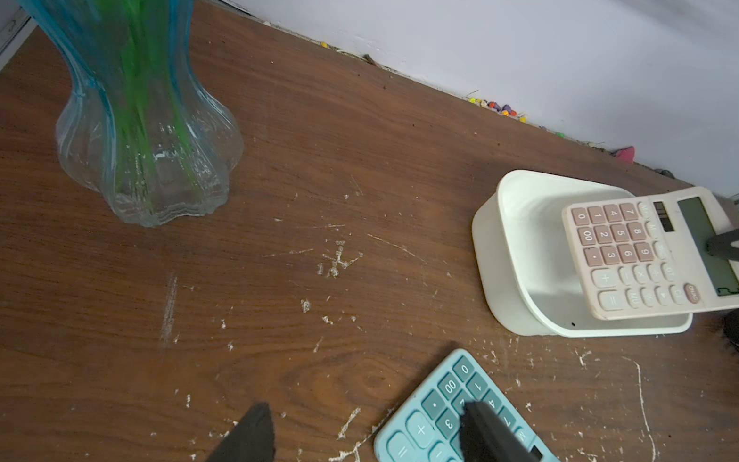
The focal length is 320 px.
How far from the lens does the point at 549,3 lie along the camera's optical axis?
16.30 inches

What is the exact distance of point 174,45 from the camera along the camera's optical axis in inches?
6.36

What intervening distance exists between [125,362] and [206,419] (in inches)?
2.67

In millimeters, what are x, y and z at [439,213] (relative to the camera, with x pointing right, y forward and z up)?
(81, 369, 18)

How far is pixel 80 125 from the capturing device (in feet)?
0.611

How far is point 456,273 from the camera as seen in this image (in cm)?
34.3

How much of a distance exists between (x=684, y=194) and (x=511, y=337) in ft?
0.735

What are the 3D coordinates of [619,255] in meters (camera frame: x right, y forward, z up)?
(0.247, 0.318, -0.023)

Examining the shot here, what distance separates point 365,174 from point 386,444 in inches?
9.51

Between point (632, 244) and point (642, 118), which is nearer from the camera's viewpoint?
point (632, 244)

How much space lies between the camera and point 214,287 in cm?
25.6

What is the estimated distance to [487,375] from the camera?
1.008 feet

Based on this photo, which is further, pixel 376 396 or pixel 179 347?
pixel 376 396

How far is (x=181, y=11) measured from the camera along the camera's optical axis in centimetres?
15.2

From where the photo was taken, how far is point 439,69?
18.82 inches

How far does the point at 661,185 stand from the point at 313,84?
0.619 meters

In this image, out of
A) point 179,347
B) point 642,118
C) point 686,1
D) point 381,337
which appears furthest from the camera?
point 642,118

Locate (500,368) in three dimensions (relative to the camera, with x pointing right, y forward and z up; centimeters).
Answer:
(13.0, 31.5, -12.9)

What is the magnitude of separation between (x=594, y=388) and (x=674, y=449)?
0.370 feet

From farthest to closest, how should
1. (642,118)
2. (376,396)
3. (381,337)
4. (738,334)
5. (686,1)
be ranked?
(642,118) > (738,334) > (686,1) > (381,337) > (376,396)

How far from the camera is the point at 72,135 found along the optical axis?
0.191 metres

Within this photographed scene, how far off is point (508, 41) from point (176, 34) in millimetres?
441

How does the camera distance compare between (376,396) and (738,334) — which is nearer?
(376,396)
